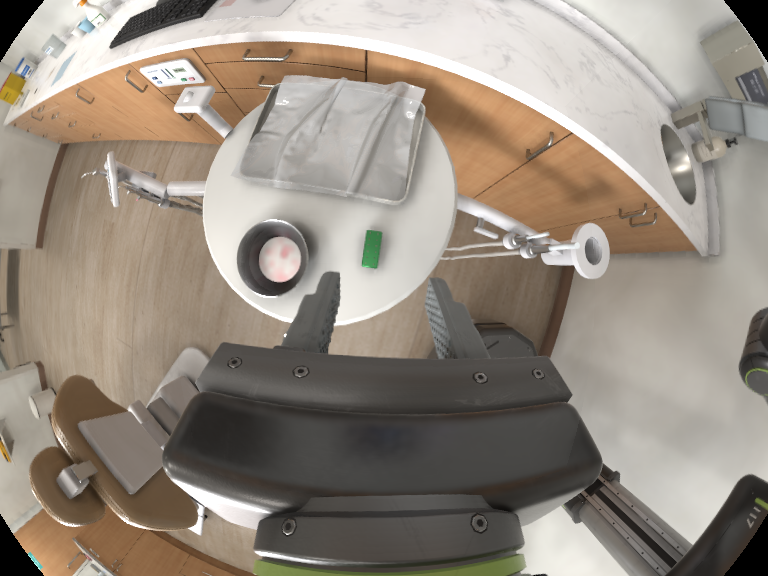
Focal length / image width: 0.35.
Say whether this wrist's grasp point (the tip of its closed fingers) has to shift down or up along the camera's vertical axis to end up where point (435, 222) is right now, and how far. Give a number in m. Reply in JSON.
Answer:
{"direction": "up", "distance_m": 0.111}

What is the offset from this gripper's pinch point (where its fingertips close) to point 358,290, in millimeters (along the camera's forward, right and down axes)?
(273, -41, 4)

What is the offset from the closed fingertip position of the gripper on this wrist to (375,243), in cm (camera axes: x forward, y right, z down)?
(25.6, -1.3, -7.1)

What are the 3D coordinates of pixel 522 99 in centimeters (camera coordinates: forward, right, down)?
(36.1, 25.4, -34.6)

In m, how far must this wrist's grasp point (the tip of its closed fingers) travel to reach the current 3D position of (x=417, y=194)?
0.32

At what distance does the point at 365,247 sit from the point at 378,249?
0.02m

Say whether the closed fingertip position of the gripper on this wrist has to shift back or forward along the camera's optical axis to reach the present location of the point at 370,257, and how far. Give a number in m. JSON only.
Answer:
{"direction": "forward", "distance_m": 0.257}

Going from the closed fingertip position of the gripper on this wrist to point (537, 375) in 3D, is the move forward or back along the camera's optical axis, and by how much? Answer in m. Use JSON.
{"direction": "back", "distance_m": 0.093}

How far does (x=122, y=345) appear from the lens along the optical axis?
1.15 meters

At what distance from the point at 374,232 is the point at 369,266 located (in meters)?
0.06

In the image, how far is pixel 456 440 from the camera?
0.170ft

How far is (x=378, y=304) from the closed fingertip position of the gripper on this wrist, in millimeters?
278

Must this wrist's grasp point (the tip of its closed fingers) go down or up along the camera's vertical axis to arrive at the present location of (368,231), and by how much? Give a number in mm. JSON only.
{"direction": "up", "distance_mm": 90}

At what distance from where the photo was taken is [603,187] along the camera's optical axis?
52.2cm

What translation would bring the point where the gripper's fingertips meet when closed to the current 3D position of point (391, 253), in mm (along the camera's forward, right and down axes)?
(273, 12, -57)

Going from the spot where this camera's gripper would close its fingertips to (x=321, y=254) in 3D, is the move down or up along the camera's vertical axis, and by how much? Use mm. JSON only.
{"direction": "up", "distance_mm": 55}

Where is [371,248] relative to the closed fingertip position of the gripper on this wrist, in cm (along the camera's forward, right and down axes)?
(25.6, -2.0, -6.3)

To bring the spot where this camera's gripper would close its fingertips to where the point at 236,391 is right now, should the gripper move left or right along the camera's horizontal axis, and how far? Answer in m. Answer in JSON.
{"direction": "left", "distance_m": 0.038}

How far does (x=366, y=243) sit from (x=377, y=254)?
0.03m

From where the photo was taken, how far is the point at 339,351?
1.24 metres
